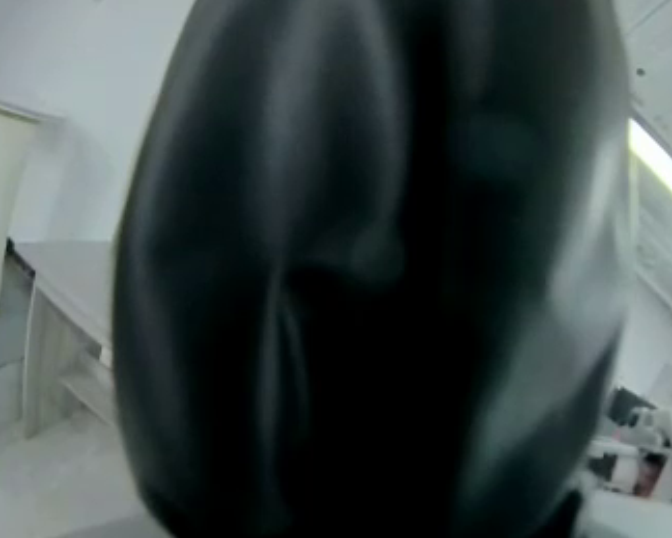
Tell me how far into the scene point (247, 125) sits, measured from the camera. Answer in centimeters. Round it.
8 cm

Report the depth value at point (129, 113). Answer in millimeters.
1121 mm

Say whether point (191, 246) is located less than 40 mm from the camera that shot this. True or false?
false

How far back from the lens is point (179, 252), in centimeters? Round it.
8 cm

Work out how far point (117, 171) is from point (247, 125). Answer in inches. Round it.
55 in

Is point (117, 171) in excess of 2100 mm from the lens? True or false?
false

